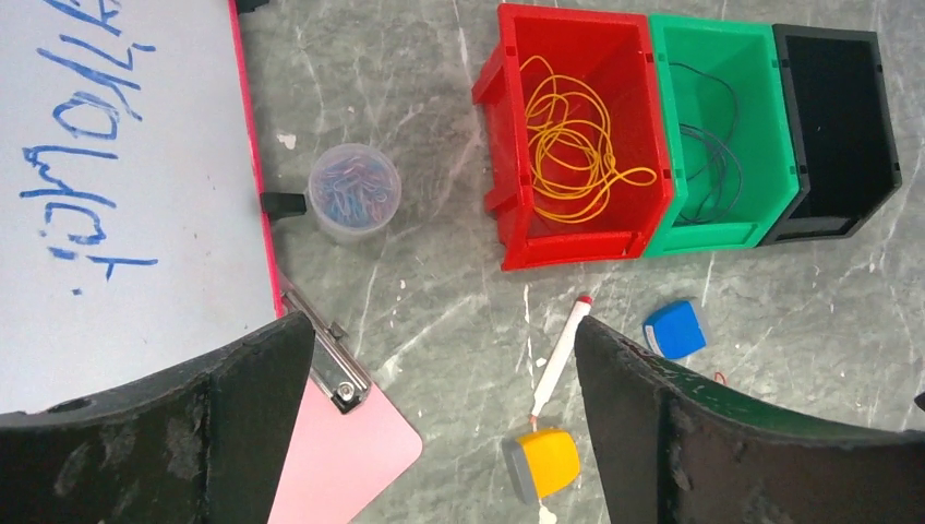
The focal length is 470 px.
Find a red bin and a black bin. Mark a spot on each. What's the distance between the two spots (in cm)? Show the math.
Red bin: pixel (592, 44), depth ~ 36.5 cm
Black bin: pixel (830, 57), depth ~ 42.7 cm
Gap in the image plane ~ 23.7 cm
Depth gap = 42.7 - 36.5 = 6.2 cm
Distance = sqrt(gap in the image plane**2 + depth gap**2) = sqrt(23.7**2 + 6.2**2) = 24.5 cm
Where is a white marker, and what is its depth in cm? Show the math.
Position in the image: (583, 305)
Opposite edges: (530, 421), (587, 296)
Apparent size = sqrt((587 - 530)**2 + (421 - 296)**2) = 137 px
Physical size ~ 11.2 cm
Distance = focal length * physical size / apparent size = 470 * 11.2 / 137 = 38.4 cm
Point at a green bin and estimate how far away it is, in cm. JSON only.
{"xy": [721, 90], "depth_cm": 42.4}
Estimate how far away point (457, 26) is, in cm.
39.3
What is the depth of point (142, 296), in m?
0.228
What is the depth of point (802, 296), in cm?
46.8
